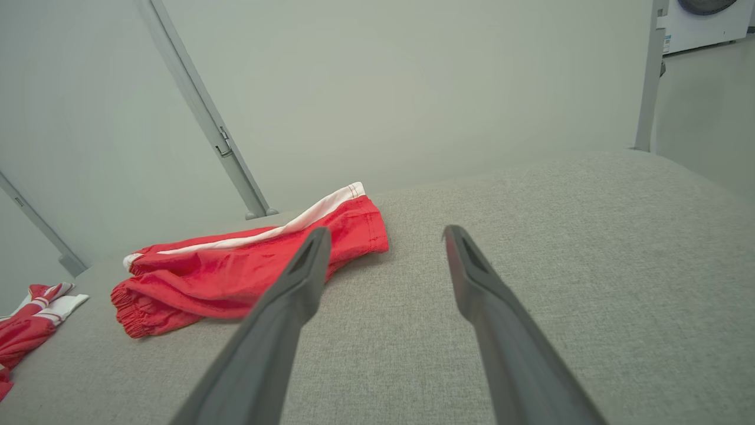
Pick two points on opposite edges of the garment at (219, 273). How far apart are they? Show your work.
True size ~ 28.1 cm
Endpoints: (115, 306), (383, 224)
Size in pixels = sqrt((383 - 115)**2 + (306 - 224)**2) = 280 px
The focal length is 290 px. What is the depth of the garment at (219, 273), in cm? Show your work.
Distance = focal length * true size / size in pixels = 290 * 28.1 / 280 = 29.1 cm
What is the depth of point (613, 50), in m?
0.50
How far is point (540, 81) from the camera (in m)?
0.55
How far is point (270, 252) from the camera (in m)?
0.28
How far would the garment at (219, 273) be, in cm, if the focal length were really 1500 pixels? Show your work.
Distance = focal length * true size / size in pixels = 1500 * 28.1 / 280 = 150.5 cm
